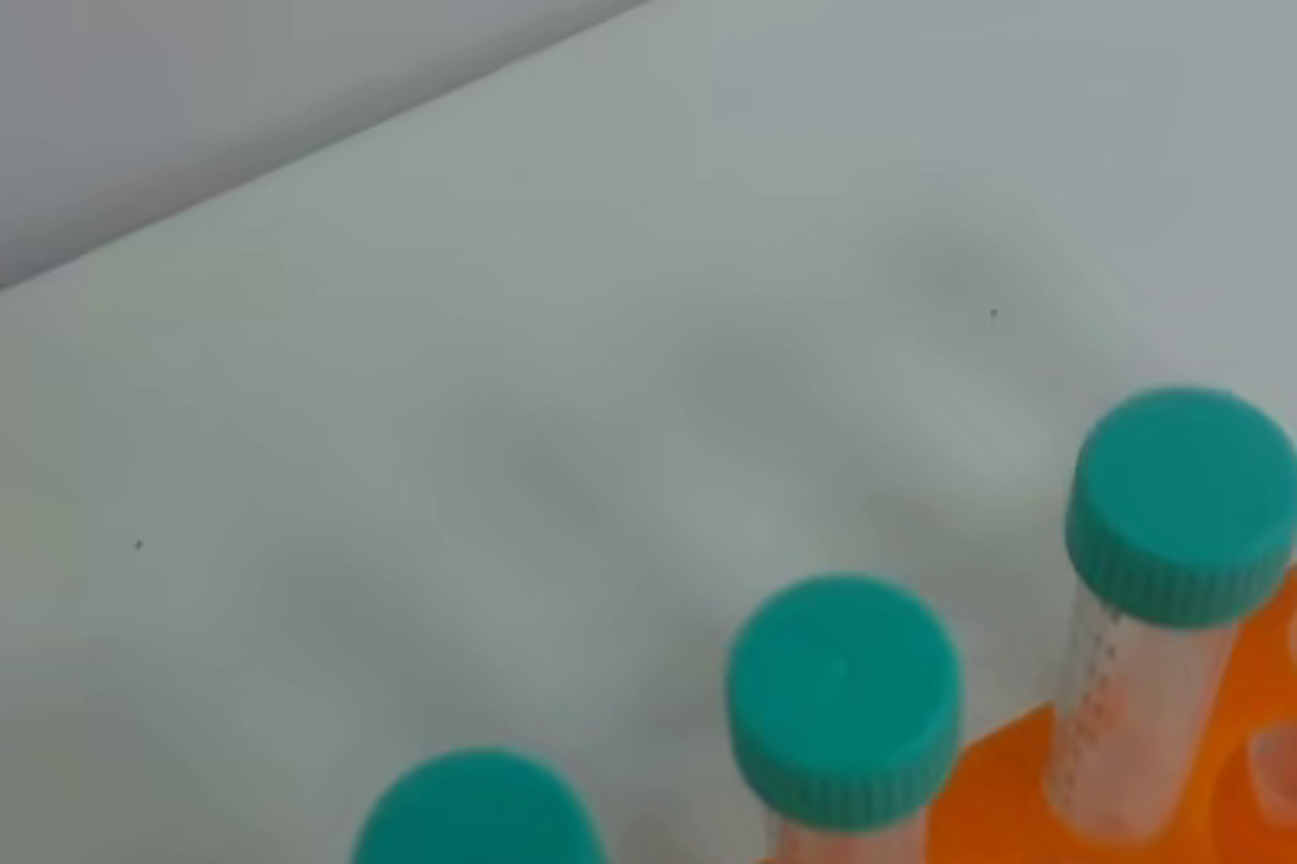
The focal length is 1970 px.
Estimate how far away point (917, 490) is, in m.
0.332
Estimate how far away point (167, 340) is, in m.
0.353
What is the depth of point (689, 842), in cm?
29.9
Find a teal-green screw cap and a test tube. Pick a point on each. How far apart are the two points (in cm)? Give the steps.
Teal-green screw cap: at (483, 829), depth ≈ 17.0 cm
Test tube: at (845, 689), depth ≈ 17.2 cm
Difference in the image plane ≈ 3.4 cm
Depth difference = 17.2 − 17.0 = 0.2 cm
Total distance = √(difference in the image plane² + depth difference²) = √(3.4² + 0.2²) = 3.4 cm
